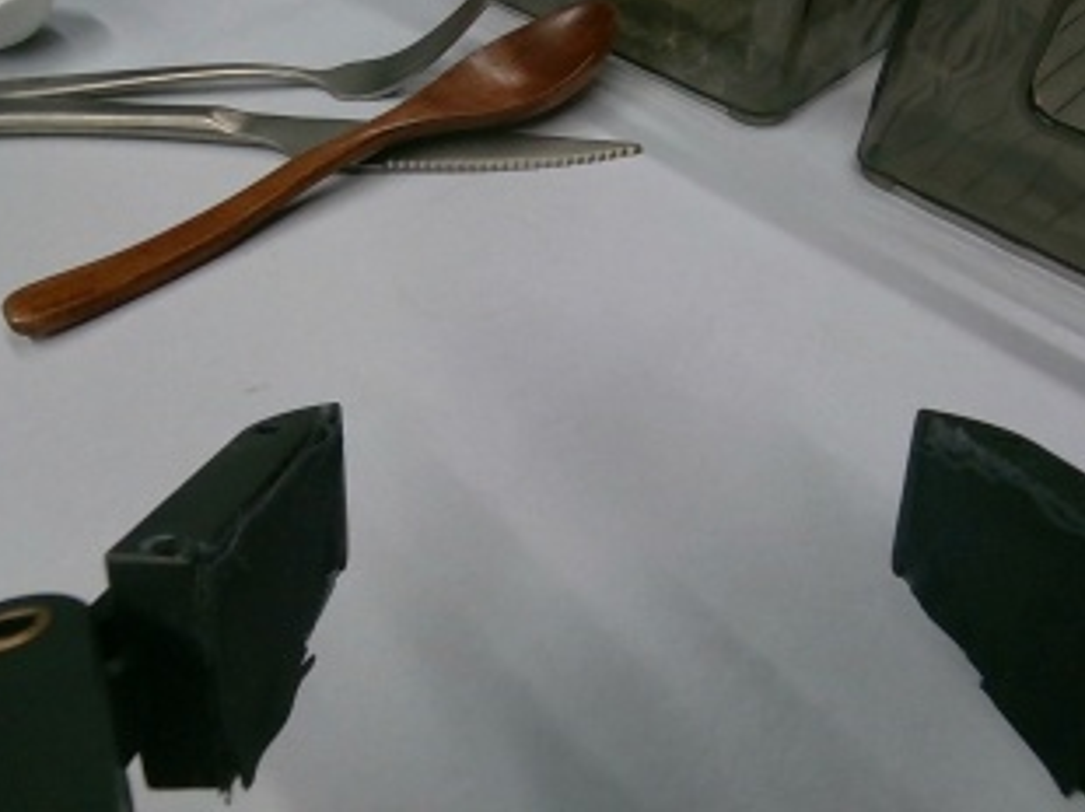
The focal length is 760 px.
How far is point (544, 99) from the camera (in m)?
0.213
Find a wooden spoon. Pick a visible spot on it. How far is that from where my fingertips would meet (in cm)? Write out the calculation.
Where the fingertips would meet: pixel (605, 437), depth: about 11.2 cm
Wooden spoon: pixel (523, 75), depth: about 21.5 cm
Ahead = object depth - fingertip depth = 21.5 - 11.2 = 10.3 cm
Right of the fingertips: about -1.5 cm
Down from the fingertips: about -9.6 cm
Distance = sqrt(ahead^2 + right^2 + down^2) = sqrt(10.3^2 + (-1.5)^2 + (-9.6)^2) = 14.2 cm
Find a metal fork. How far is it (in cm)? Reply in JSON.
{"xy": [369, 78], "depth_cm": 24.2}
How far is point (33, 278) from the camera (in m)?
0.196
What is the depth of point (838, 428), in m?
0.150
